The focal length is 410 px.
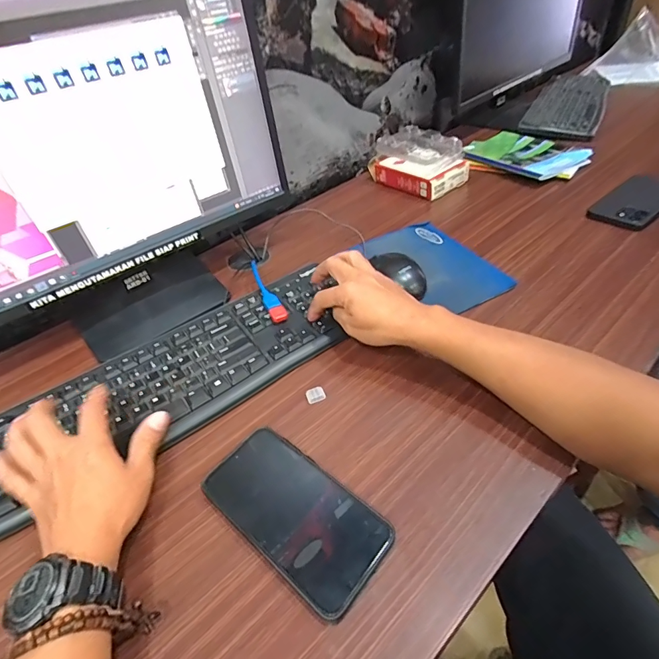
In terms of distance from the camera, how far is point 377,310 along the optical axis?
413 mm

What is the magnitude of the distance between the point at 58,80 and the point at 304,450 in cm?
44.1

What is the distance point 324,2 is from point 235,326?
0.571m

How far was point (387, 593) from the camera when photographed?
30.1 cm

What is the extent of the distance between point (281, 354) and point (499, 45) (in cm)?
117.2

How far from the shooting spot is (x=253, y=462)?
37.6 centimetres

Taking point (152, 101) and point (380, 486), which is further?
point (152, 101)

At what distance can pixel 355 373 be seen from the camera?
1.502 feet

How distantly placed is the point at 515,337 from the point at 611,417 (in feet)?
0.314

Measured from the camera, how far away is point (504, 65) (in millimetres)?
1168

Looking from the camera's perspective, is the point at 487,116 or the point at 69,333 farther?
the point at 487,116

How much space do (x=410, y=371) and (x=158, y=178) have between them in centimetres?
38.5

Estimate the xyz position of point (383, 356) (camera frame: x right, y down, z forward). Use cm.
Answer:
(6.2, 3.1, 46.8)

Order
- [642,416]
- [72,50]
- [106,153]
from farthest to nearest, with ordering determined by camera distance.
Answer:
[106,153] → [72,50] → [642,416]

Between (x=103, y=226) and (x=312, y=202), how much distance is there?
1.274ft

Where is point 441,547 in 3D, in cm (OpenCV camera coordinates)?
(8.6, 16.7, 31.7)

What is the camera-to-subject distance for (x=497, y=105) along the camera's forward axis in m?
0.991

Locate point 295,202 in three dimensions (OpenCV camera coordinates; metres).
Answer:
(-0.067, -0.254, 0.814)

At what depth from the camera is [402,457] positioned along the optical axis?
0.374 metres

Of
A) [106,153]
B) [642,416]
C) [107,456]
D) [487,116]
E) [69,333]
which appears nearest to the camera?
[642,416]

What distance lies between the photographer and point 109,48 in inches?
16.71

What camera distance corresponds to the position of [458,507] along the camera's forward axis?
13.12 inches

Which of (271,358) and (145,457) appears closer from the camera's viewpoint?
(145,457)
